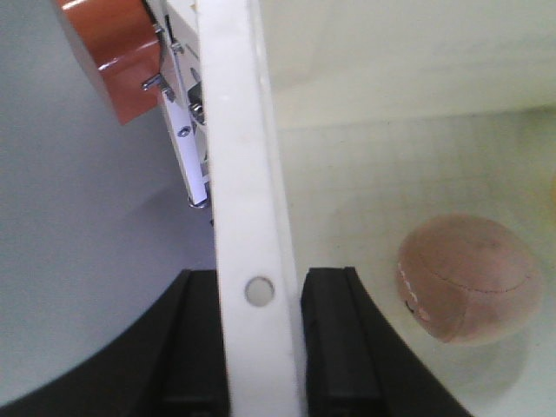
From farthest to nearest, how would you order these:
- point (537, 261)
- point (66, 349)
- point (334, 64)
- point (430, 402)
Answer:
1. point (66, 349)
2. point (537, 261)
3. point (334, 64)
4. point (430, 402)

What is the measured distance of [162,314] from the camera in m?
0.09

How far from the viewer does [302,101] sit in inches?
11.72

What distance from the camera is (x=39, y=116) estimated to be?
1216 mm

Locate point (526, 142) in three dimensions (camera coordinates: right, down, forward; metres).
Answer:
(0.218, -0.039, 0.365)

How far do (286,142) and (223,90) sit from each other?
0.800 ft

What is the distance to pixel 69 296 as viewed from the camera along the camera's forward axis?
1087 mm

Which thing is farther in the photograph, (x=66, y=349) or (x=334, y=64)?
(x=66, y=349)

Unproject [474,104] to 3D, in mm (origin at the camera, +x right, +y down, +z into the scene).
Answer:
(165, -68, 344)

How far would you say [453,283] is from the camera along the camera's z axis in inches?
10.17

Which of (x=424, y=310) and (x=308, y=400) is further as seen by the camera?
(x=424, y=310)

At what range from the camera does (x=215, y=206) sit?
0.307 ft

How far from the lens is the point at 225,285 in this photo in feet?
0.28

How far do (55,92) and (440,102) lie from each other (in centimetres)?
111.6

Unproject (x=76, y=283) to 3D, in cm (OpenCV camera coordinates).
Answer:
(-48.5, 24.0, 109.7)

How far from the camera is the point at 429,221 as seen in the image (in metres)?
0.30

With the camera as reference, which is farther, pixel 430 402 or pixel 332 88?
pixel 332 88

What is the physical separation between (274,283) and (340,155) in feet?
0.87

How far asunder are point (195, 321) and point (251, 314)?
0.01 metres

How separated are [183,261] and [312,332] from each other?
107.5 cm

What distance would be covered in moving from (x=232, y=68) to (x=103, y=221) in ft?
3.70

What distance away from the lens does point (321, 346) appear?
0.08m

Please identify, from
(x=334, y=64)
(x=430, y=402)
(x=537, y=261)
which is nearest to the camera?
(x=430, y=402)
